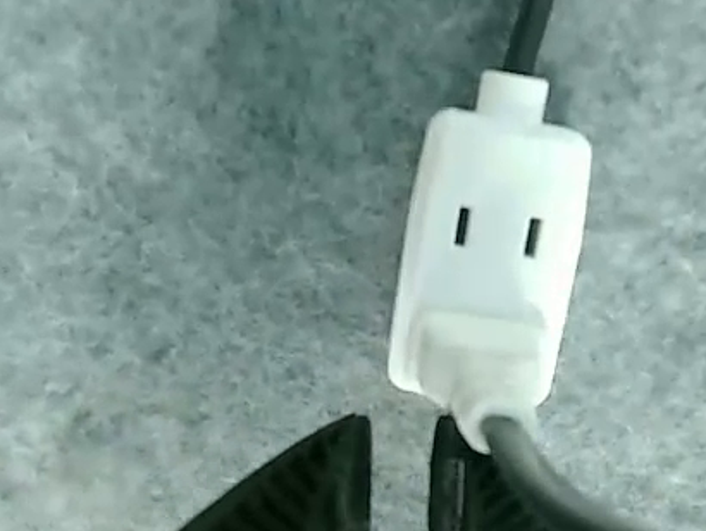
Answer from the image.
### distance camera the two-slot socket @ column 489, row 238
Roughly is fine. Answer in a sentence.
The distance between the camera and the two-slot socket @ column 489, row 238 comes out to 126 millimeters.

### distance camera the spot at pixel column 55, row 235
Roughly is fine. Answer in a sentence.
The distance between the camera and the spot at pixel column 55, row 235 comes out to 154 millimeters.

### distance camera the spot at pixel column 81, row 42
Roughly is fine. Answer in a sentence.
The distance between the camera and the spot at pixel column 81, row 42 comes out to 147 millimeters.

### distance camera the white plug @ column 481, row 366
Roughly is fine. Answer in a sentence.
The distance between the camera and the white plug @ column 481, row 366 comes out to 113 millimeters.

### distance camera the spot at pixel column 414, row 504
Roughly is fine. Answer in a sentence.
The distance between the camera and the spot at pixel column 414, row 504 comes out to 156 millimeters.

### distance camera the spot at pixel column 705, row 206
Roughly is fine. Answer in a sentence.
The distance between the camera and the spot at pixel column 705, row 206 comes out to 139 millimeters.

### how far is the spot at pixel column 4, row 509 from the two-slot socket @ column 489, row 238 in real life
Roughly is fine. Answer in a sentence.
As the crow flies, the two-slot socket @ column 489, row 238 to the spot at pixel column 4, row 509 is 115 millimeters.

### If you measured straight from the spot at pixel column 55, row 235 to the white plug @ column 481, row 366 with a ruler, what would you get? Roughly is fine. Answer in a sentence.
The direct distance between the spot at pixel column 55, row 235 and the white plug @ column 481, row 366 works out to 87 millimeters.

